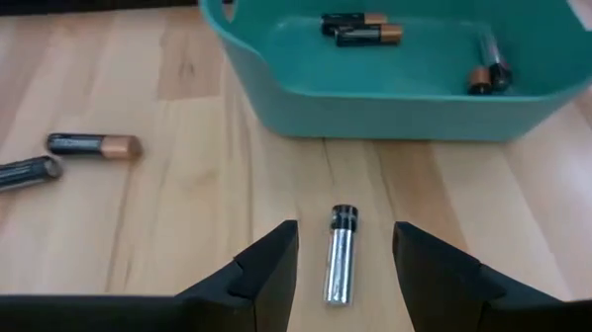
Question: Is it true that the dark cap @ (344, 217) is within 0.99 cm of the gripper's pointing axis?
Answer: no

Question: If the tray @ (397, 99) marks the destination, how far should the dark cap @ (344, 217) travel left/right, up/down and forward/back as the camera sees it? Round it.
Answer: right 2 cm / up 6 cm / back 1 cm

